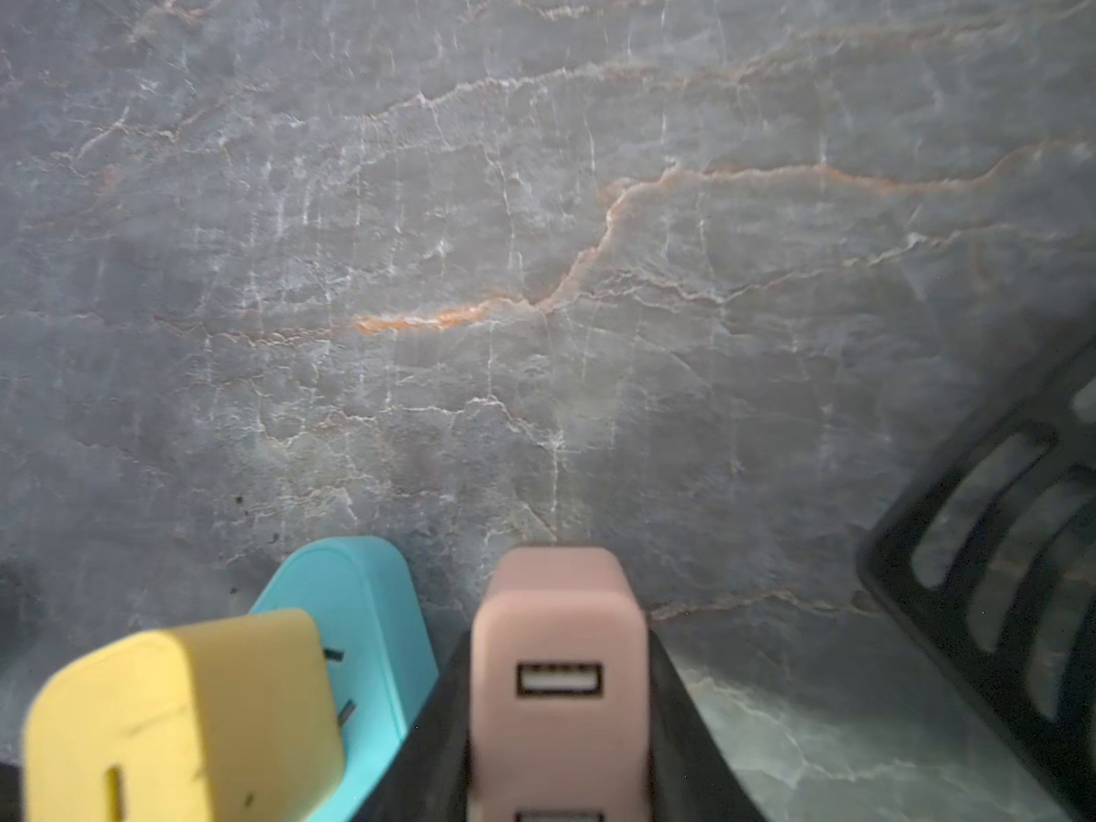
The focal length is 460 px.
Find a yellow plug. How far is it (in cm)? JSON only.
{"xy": [183, 727], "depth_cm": 7.4}
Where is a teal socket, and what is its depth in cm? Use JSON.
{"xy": [354, 605], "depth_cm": 11.7}
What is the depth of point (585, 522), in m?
0.13
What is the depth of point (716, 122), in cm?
14.1
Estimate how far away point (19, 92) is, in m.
0.27
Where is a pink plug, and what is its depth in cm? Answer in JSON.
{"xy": [556, 683], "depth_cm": 6.8}
